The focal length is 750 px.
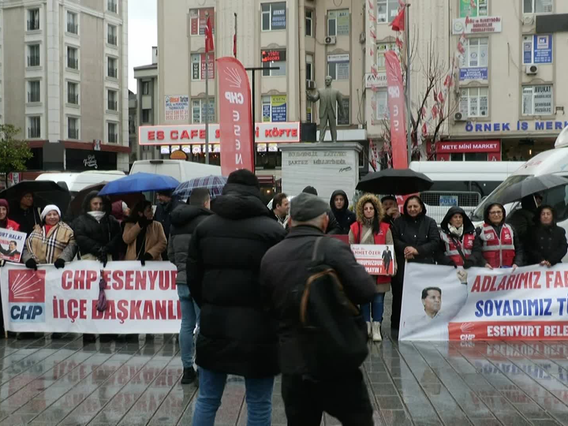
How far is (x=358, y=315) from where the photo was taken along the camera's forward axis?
157 inches

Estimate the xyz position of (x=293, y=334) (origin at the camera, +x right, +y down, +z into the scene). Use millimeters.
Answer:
(50, 648, 3992)

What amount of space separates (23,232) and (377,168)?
106ft

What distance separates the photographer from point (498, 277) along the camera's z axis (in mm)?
9201

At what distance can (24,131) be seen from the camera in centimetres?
5896

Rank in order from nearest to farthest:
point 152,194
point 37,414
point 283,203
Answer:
point 37,414, point 283,203, point 152,194

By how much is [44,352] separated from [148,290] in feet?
4.68

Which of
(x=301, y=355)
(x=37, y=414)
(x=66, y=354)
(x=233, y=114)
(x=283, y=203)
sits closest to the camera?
(x=301, y=355)

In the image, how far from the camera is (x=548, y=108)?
38.1 m

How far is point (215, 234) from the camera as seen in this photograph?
4563 mm

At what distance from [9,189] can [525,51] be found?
33645mm

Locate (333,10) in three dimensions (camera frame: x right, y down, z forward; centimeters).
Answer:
(296, -1202, 4433)

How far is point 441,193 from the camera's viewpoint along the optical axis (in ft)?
67.1

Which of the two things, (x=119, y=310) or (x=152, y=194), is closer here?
(x=119, y=310)

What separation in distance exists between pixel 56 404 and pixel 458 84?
1389 inches

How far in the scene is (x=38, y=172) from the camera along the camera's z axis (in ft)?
186

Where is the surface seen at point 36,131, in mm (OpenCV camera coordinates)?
(-19308, -6325, 58846)

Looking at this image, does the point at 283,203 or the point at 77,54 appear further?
the point at 77,54

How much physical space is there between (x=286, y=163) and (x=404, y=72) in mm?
19091

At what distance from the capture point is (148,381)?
23.4 feet

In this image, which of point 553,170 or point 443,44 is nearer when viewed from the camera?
point 553,170

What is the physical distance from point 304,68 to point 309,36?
2.03m

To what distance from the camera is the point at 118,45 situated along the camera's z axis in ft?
216
